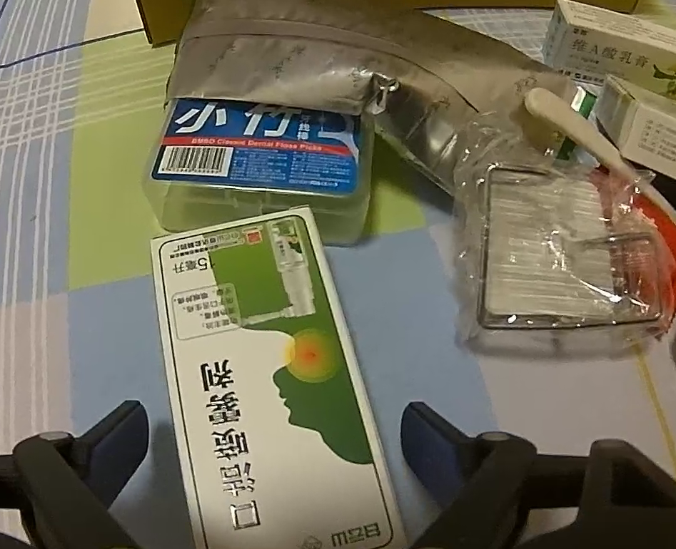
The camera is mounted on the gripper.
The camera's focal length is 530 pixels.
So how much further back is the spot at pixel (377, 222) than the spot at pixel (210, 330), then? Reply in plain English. The additional distance from the camera to the spot at pixel (377, 222), beyond the spot at pixel (210, 330), is 6.0 cm.
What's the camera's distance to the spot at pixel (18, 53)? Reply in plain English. The spot at pixel (18, 53) has a depth from the camera of 26.6 cm.
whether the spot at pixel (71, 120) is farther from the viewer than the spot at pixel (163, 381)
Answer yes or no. yes
